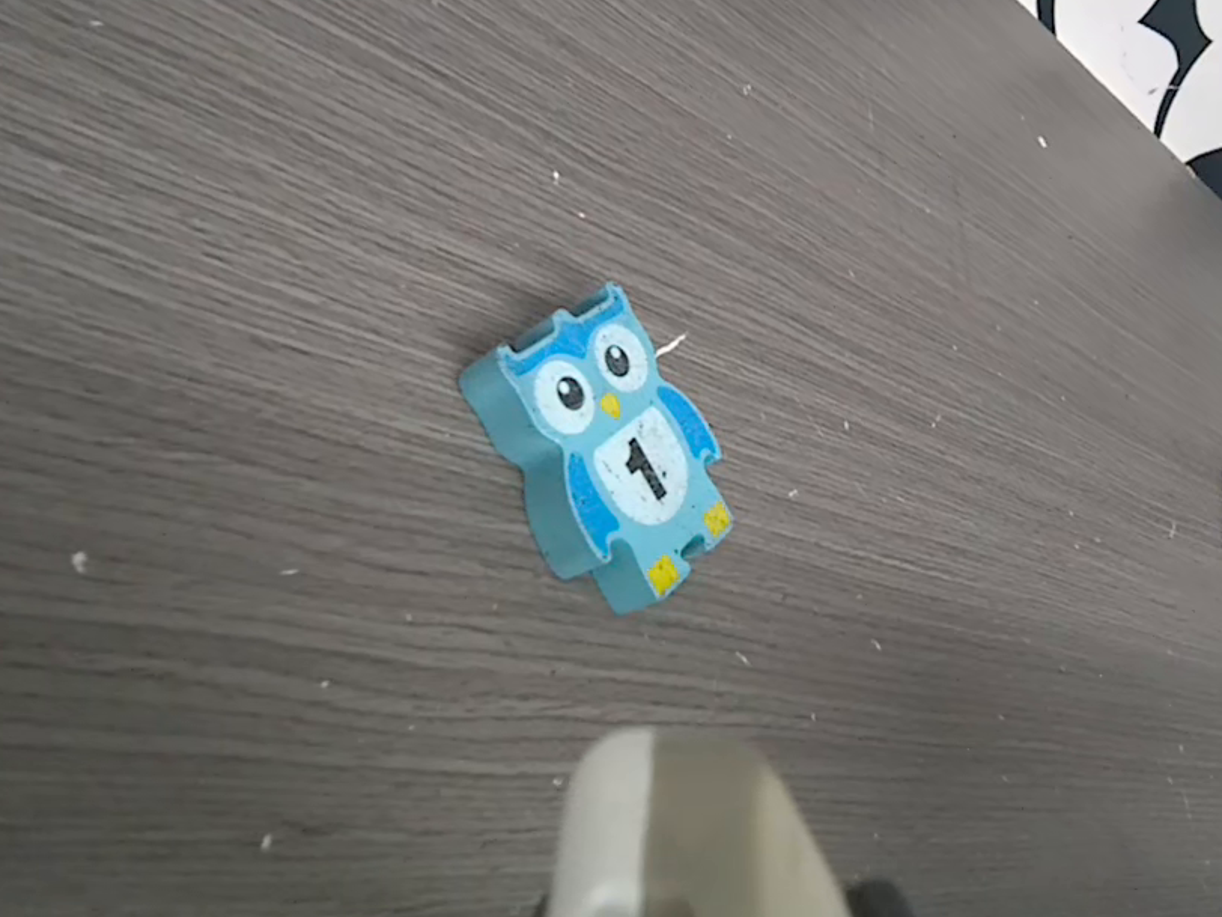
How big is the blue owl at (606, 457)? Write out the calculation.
Physical size ≈ 6.9 cm
Opposite edges: (533, 330), (678, 583)
Apparent size = sqrt((678 - 533)^2 + (583 - 330)^2) = 292 px
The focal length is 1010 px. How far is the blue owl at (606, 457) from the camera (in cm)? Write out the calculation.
Distance from the camera = focal length * physical size / apparent size = 1010 * 6.9 / 292 = 23.9 cm
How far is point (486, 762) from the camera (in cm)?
22.0
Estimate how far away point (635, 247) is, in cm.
30.9
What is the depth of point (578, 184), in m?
0.30
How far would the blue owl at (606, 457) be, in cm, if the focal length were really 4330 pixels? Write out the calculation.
Distance from the camera = focal length * physical size / apparent size = 4330 * 6.9 / 292 = 102.3 cm
